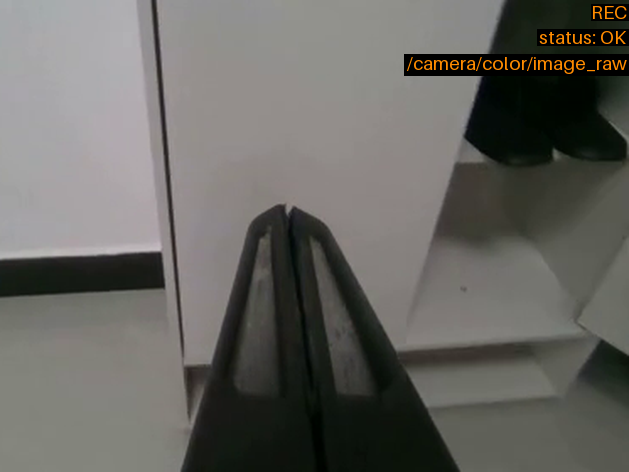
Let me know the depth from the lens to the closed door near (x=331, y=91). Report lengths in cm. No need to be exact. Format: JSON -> {"value_cm": 40}
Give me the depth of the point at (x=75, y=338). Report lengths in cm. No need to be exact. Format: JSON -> {"value_cm": 73}
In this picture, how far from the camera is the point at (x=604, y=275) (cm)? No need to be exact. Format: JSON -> {"value_cm": 63}
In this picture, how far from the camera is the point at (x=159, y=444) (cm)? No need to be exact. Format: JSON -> {"value_cm": 63}
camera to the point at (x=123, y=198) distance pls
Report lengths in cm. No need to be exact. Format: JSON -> {"value_cm": 71}
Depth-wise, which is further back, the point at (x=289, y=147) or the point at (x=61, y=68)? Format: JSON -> {"value": "point at (x=61, y=68)"}
